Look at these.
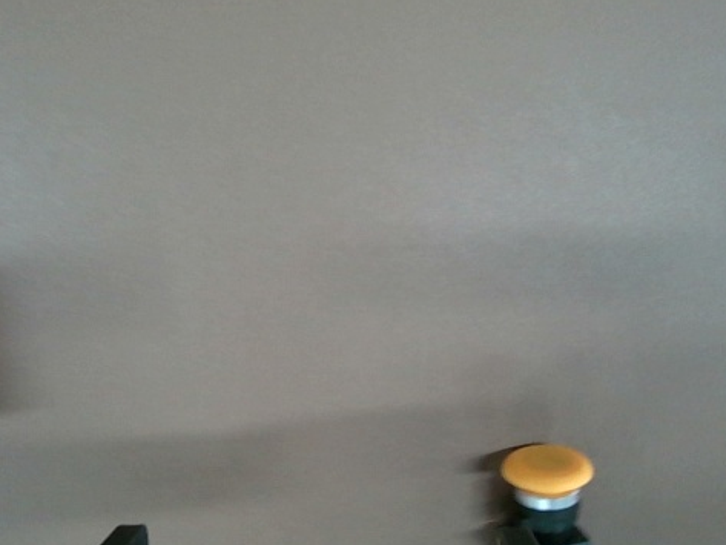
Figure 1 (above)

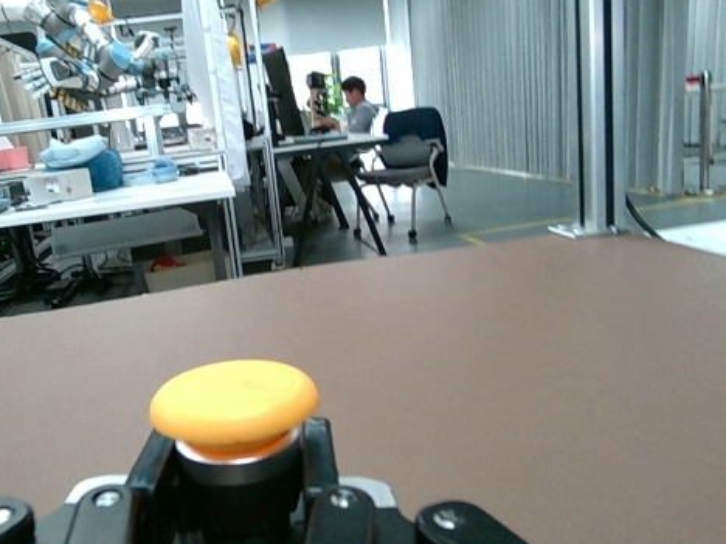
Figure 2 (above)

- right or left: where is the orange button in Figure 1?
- right
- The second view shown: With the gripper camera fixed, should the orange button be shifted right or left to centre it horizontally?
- right
